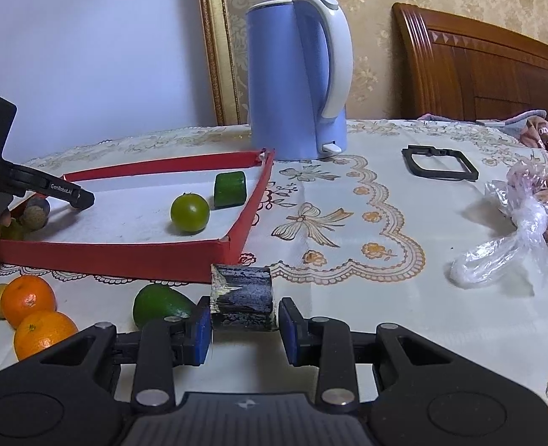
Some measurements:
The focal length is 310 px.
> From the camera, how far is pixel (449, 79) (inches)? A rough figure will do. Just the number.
35
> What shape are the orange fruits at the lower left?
They are round, like balls.
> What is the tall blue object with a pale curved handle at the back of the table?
A pitcher or jug
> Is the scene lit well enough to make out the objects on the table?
Yes, the scene is bright enough to see the objects on the table clearly.
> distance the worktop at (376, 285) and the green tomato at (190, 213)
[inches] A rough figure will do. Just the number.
6
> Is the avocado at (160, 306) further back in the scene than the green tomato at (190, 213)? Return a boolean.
false
